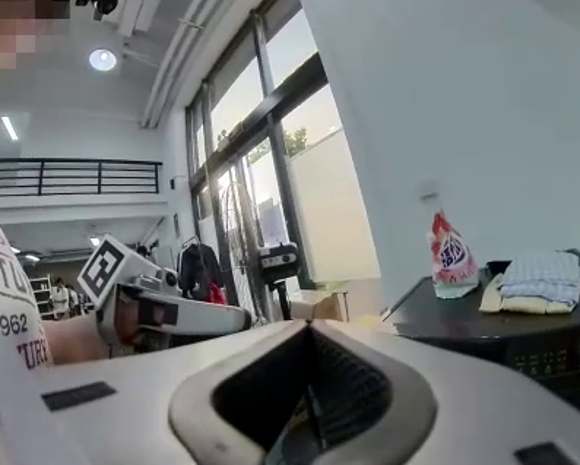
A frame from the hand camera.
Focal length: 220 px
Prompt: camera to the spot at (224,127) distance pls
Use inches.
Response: 121.9 in or so.

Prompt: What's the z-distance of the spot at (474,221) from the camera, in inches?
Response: It's 32.6 in away.

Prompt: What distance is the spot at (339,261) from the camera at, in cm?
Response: The camera is 184.4 cm from the spot at (339,261).

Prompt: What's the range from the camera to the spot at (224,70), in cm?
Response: 312.1 cm, roughly.

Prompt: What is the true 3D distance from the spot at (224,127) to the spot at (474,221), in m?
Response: approx 3.330 m

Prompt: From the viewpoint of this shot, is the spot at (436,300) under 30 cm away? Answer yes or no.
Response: no

